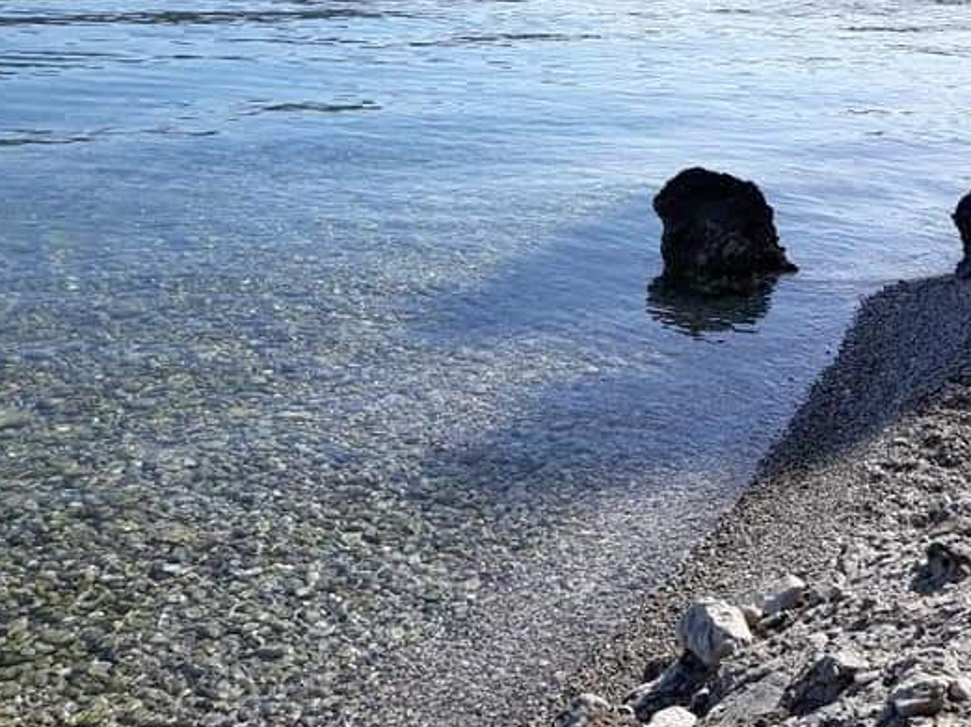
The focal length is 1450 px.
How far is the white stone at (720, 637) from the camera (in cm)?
554.7
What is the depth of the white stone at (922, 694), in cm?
388.7
